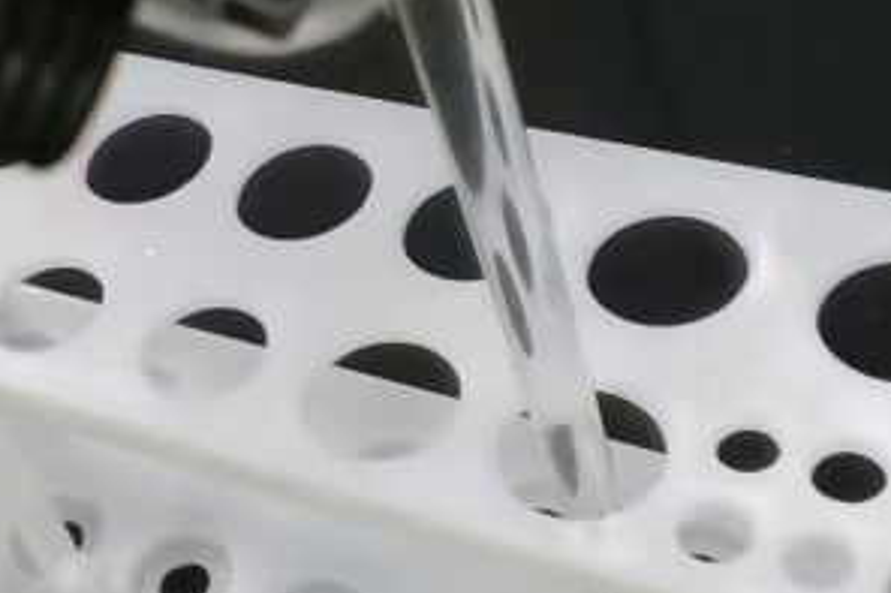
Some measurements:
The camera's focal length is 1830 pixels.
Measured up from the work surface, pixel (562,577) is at 88 millimetres.
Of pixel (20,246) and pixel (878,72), pixel (878,72) is lower.
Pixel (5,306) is 86 millimetres above the work surface.
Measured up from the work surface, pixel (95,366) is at 92 millimetres.
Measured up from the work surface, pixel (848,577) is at 91 millimetres.
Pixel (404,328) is 91 millimetres above the work surface.
